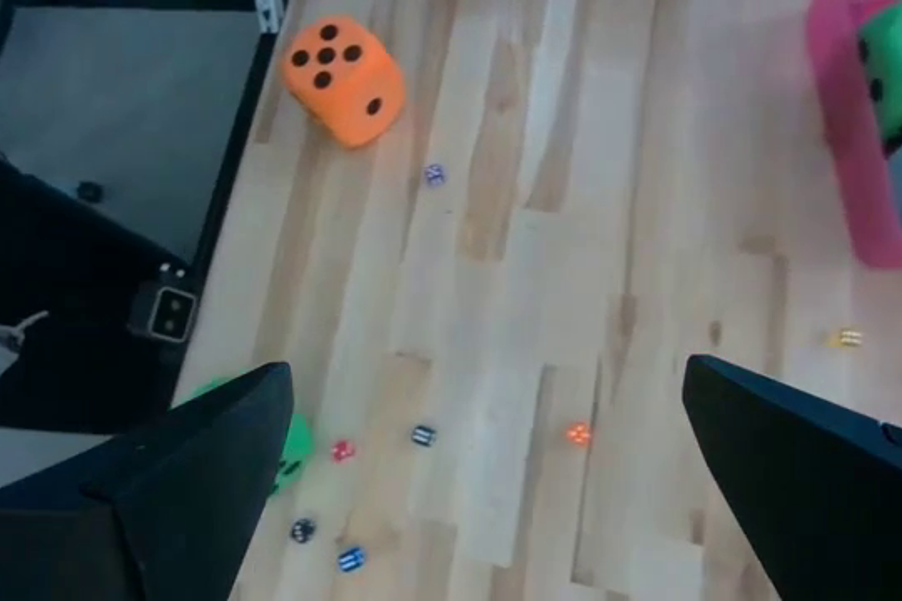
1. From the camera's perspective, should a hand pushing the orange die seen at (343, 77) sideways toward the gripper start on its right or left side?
left
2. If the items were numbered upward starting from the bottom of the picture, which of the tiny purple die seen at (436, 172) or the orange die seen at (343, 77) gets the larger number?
the orange die
